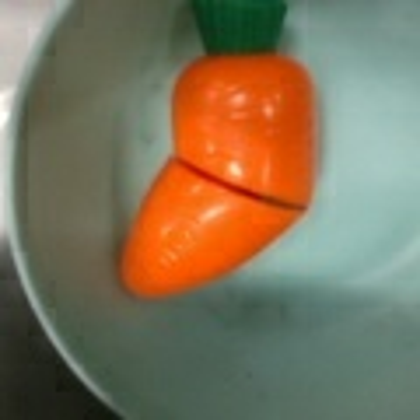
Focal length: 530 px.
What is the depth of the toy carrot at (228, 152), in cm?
12.1
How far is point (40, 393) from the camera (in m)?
0.172
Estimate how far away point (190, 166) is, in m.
0.122
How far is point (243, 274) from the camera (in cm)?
15.9
